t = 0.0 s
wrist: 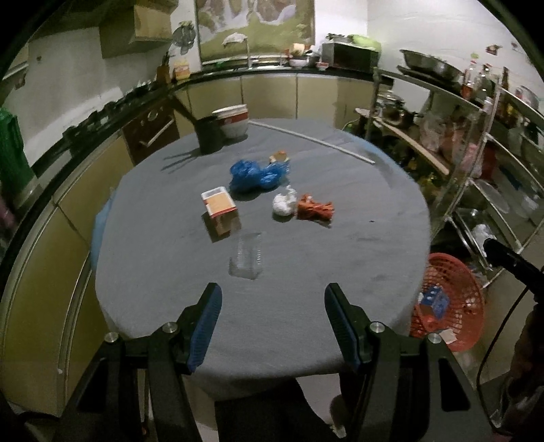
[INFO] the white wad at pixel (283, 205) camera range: 0.371 metres
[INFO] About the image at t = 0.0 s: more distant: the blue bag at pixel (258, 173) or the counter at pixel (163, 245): the blue bag
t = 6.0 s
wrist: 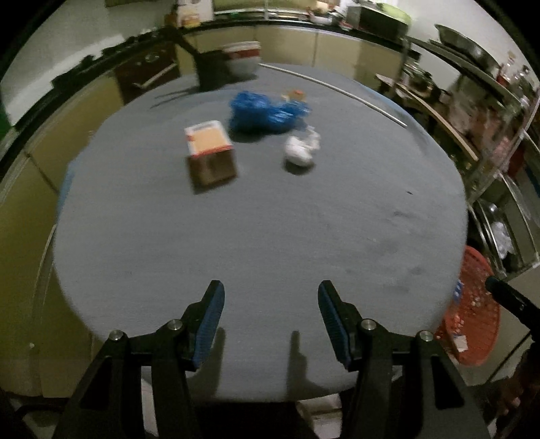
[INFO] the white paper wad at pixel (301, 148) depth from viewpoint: 0.244 metres
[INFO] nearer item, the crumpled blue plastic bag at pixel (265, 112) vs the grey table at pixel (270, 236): the grey table
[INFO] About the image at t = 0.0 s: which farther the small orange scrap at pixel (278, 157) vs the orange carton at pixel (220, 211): the small orange scrap
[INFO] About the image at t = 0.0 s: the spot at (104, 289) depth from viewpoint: 0.282 metres
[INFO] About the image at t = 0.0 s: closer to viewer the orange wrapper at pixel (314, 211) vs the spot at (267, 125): the orange wrapper at pixel (314, 211)
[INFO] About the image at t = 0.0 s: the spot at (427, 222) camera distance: 0.357 metres
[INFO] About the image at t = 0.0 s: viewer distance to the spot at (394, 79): 1.187 metres
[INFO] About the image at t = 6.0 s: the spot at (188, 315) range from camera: 0.082 metres
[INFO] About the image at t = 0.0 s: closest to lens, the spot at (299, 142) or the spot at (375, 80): the spot at (299, 142)
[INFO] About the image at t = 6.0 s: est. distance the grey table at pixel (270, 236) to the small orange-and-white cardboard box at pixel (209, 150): 0.116 metres
